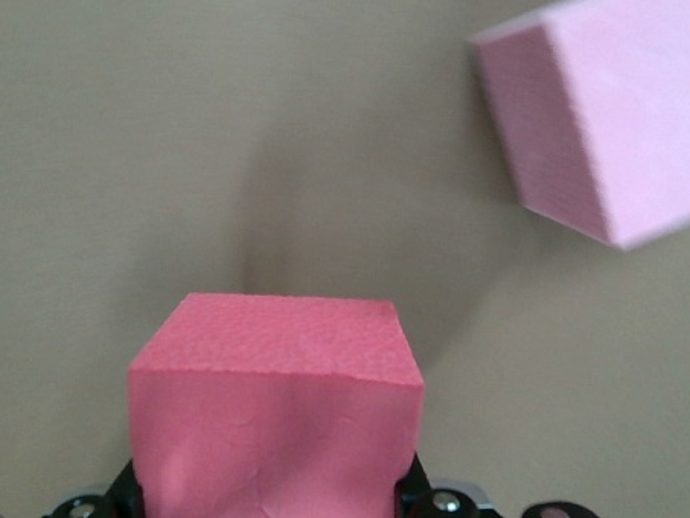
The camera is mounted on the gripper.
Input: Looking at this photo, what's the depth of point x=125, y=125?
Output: 18.8 cm
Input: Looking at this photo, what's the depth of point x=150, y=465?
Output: 11.7 cm
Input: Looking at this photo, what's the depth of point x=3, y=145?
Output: 18.6 cm
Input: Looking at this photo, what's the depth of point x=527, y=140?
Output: 17.7 cm
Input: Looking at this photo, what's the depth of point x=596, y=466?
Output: 23.7 cm
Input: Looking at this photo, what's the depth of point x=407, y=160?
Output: 19.9 cm
